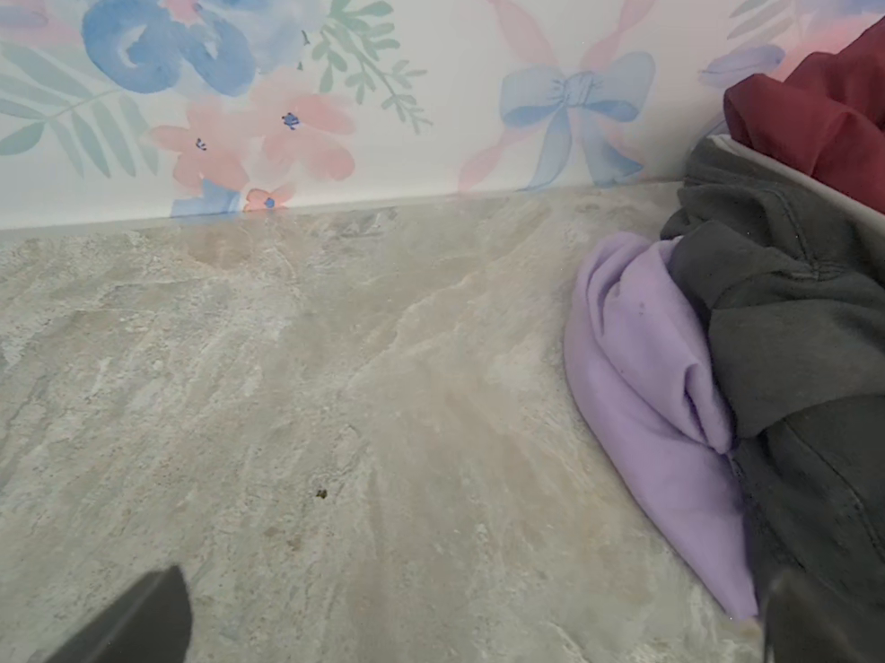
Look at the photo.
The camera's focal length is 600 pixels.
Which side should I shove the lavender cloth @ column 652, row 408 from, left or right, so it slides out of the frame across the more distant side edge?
Right.
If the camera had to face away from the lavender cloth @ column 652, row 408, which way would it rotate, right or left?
Left.
